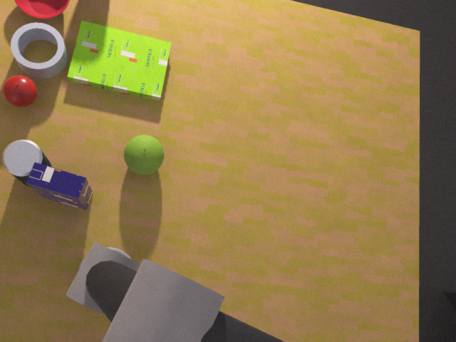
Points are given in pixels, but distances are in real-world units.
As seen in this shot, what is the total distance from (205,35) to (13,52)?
0.41 m

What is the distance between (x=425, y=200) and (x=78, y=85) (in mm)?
1496

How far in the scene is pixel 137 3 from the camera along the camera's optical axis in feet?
3.32

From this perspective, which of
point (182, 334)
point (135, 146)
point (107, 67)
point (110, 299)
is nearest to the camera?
point (182, 334)

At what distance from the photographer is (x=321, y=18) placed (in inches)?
43.90

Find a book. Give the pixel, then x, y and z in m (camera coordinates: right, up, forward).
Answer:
(119,61), at (-0.233, 0.235, 0.950)

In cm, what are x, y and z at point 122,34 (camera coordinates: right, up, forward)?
(-23.0, 29.7, 96.4)

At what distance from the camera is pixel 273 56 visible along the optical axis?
1062 mm

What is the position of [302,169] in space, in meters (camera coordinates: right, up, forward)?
(0.171, 0.004, 1.019)

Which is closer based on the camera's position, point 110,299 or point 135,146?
point 110,299

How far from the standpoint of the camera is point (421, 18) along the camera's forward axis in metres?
2.05

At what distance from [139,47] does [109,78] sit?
9.9cm

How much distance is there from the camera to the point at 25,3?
0.94 metres

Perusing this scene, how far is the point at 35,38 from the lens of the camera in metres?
0.93

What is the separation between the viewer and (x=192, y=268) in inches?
36.17

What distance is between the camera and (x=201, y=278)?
918mm

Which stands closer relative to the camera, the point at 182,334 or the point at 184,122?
the point at 182,334

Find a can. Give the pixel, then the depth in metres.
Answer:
(23, 159), 0.772 metres

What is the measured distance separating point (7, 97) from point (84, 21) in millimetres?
232
